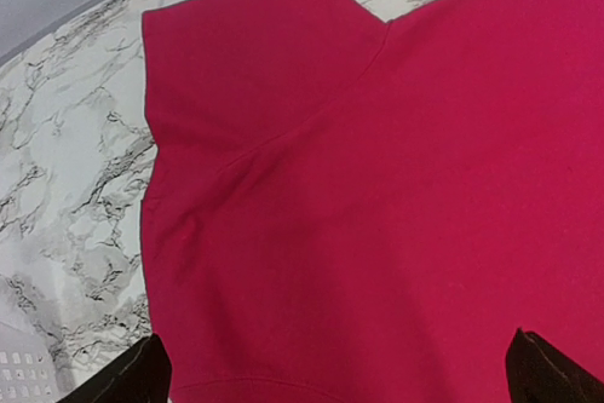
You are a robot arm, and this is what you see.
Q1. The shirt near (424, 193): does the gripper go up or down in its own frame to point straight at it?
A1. Move the gripper down.

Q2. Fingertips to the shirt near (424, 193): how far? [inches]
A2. Looks like 6.1 inches.

